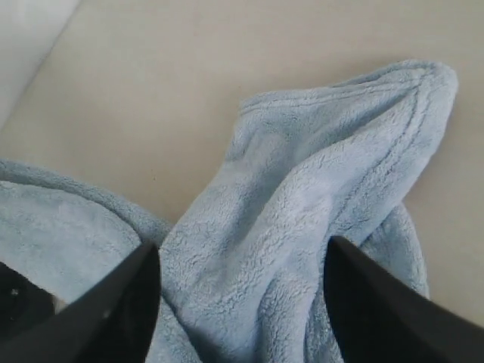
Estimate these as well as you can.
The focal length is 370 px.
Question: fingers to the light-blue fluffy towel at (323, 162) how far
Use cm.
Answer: about 14.6 cm

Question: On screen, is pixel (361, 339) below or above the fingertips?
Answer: below

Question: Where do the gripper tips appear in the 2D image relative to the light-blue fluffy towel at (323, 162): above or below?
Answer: below

